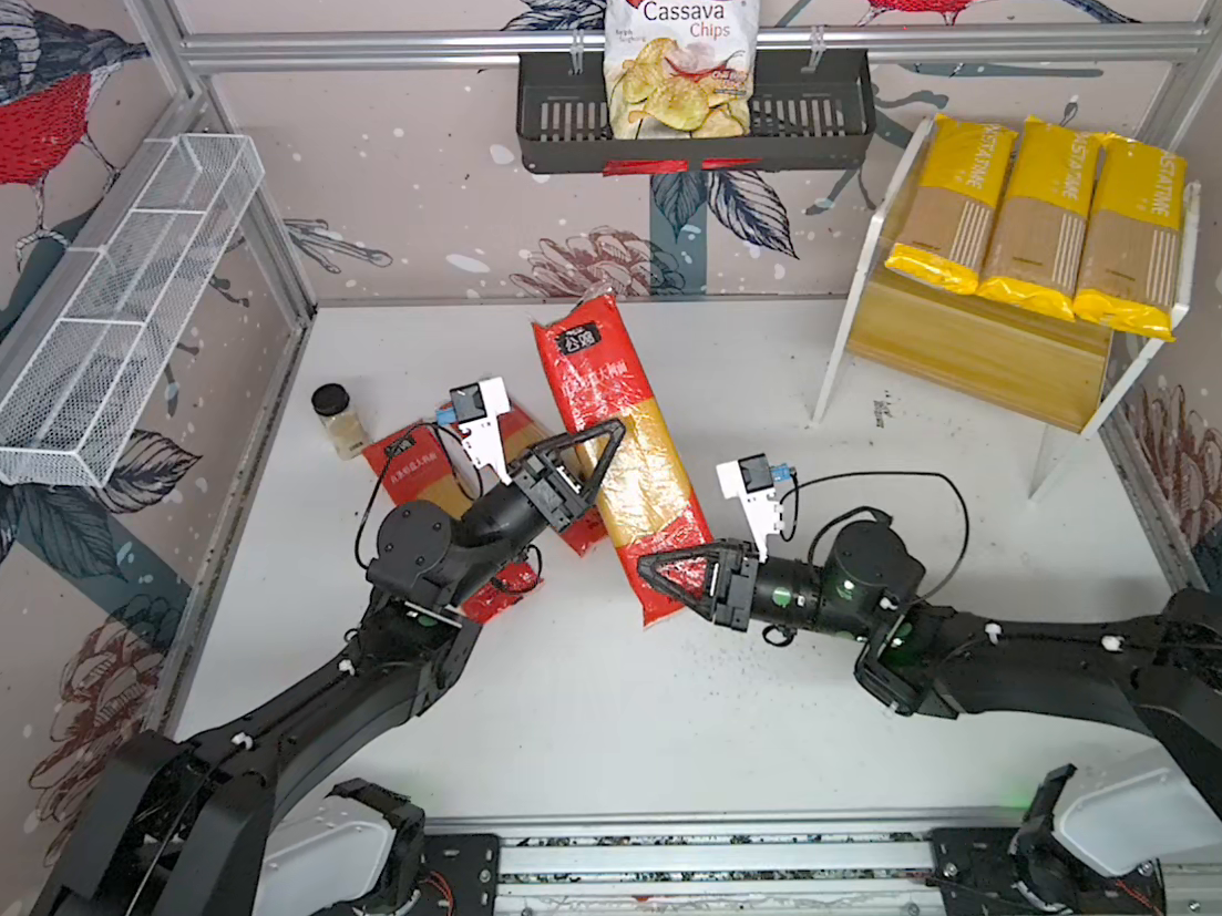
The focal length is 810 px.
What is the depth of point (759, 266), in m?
1.242
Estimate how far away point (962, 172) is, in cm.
85.8
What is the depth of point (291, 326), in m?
1.271
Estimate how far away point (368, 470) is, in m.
1.041
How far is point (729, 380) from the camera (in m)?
1.145
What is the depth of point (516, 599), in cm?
91.8
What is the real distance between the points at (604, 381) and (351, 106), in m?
0.572
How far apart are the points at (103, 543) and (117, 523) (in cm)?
2.6
